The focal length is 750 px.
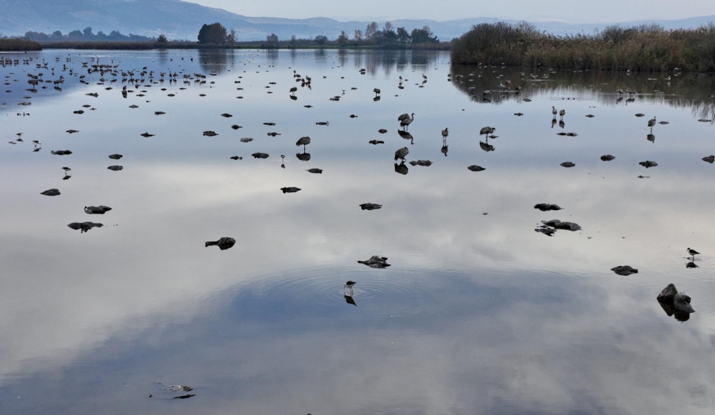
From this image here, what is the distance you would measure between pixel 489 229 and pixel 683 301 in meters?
4.01

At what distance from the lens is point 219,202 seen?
14.5 m

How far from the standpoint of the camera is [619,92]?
39.6 metres

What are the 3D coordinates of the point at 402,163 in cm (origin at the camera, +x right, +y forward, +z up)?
(113, 1863, 110)

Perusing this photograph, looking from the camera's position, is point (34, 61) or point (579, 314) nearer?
point (579, 314)

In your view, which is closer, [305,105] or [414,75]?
[305,105]

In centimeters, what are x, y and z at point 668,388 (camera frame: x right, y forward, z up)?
(287, 687, -166)

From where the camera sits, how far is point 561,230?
12.3 m

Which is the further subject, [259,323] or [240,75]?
[240,75]

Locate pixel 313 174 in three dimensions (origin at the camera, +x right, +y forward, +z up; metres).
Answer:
(-1.02, 17.24, 0.75)

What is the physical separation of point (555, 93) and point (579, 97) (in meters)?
2.45

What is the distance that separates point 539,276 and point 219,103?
86.9 ft

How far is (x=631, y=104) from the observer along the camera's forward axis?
33.5m

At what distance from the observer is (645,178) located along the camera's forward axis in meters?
16.8

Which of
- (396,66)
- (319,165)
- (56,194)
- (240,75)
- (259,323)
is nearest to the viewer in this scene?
(259,323)

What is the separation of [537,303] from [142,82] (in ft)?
143

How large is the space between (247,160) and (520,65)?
49601mm

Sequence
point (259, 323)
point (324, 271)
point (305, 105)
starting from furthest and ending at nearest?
1. point (305, 105)
2. point (324, 271)
3. point (259, 323)

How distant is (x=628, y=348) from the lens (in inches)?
304

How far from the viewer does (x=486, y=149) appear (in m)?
20.8

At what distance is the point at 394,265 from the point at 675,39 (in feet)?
184

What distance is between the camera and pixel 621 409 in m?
6.48

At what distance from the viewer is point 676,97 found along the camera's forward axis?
36819 mm
